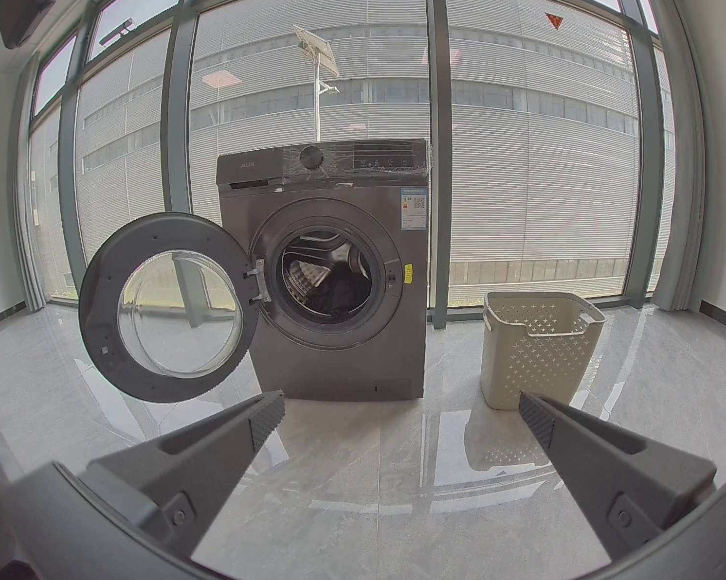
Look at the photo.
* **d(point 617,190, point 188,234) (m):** 2.037
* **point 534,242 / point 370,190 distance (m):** 1.081
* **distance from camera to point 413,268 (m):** 0.660
